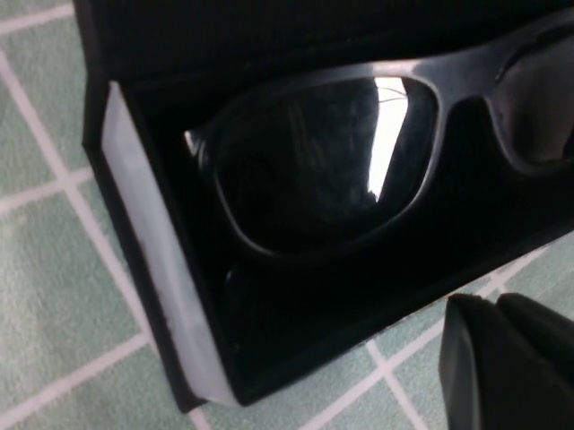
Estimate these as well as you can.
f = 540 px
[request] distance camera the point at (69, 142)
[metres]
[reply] 0.138
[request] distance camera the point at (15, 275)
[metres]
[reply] 0.128
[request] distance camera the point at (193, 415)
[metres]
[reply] 0.139
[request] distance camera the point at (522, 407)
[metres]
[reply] 0.067
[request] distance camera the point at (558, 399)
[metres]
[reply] 0.070
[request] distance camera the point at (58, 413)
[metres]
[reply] 0.125
